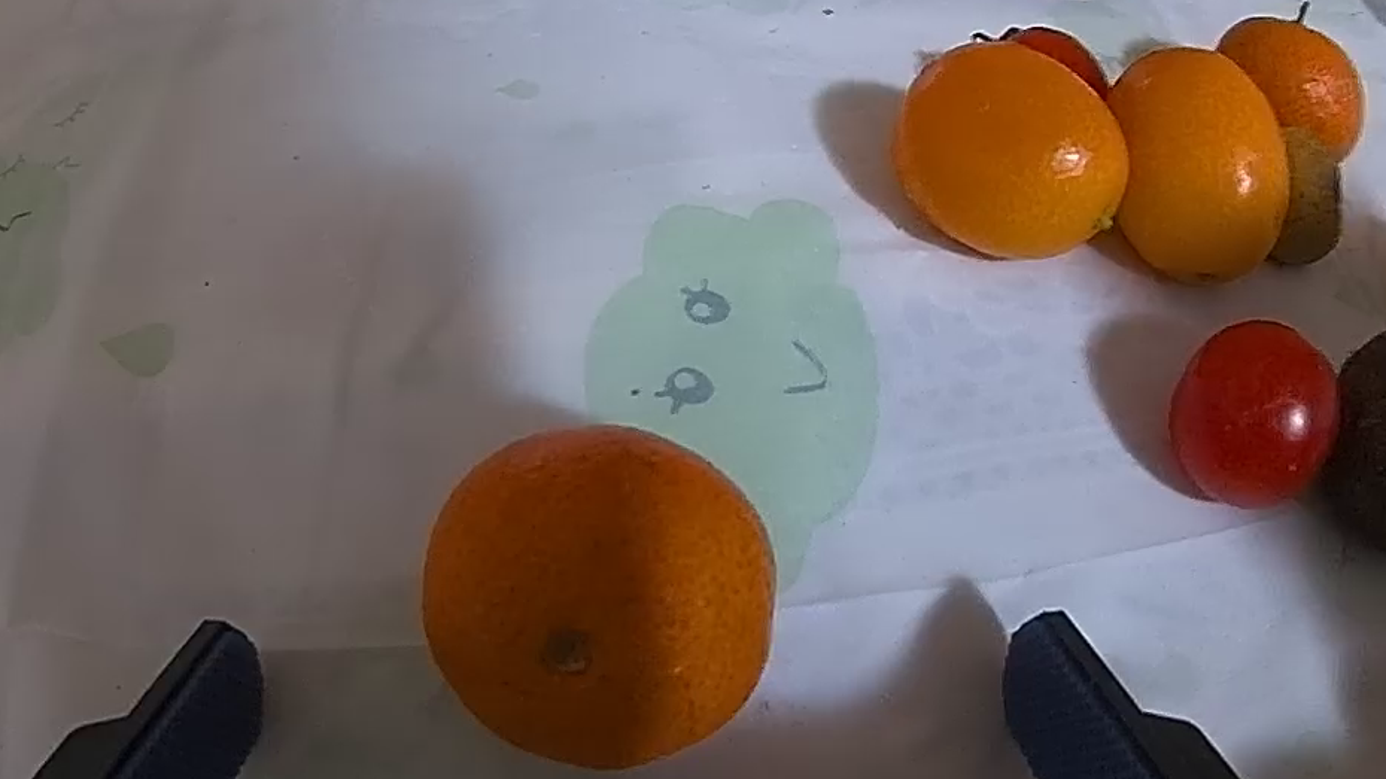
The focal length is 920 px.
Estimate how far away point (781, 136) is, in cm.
17.3
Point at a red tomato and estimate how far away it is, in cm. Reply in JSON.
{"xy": [1258, 392], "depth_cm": 11.4}
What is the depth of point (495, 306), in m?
0.149
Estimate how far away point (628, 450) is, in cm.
9.7
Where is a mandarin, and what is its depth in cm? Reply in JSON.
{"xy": [596, 587], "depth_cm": 8.7}
